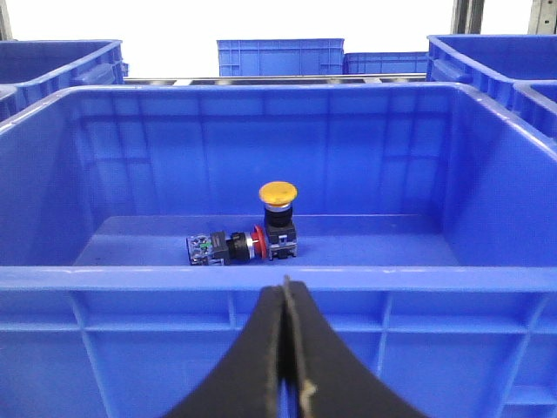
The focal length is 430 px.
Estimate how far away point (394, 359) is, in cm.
20.5
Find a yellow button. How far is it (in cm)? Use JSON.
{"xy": [277, 193], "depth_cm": 41.9}
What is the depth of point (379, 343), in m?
0.197
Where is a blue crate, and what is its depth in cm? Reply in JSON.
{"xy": [265, 57], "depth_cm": 136.3}
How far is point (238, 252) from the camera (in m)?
0.432
